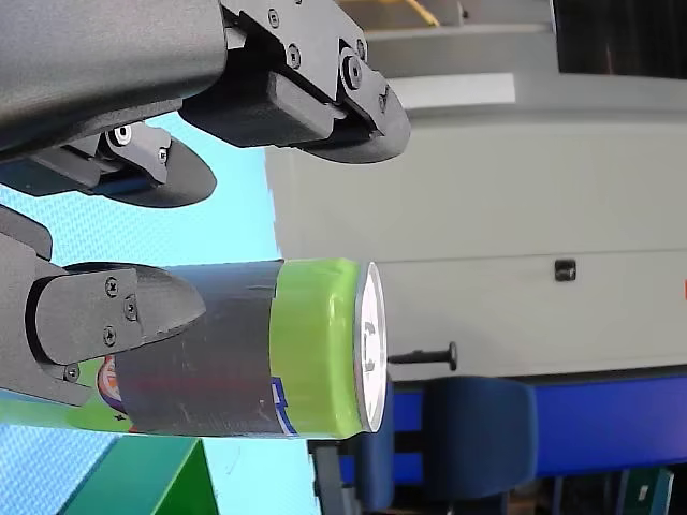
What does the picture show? A dark robotic gripper is next to a drink can lying sideways in the view, with a light blue surface, pale cabinets and a blue chair behind.
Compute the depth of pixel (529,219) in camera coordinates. 2.52 m
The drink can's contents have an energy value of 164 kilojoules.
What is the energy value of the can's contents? The can's contents have an energy value of 164 kilojoules.
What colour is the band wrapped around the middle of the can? The band is dark grey.
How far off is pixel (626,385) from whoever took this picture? 2.56 m
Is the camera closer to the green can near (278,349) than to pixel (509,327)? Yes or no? Yes
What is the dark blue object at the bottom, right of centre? A chair
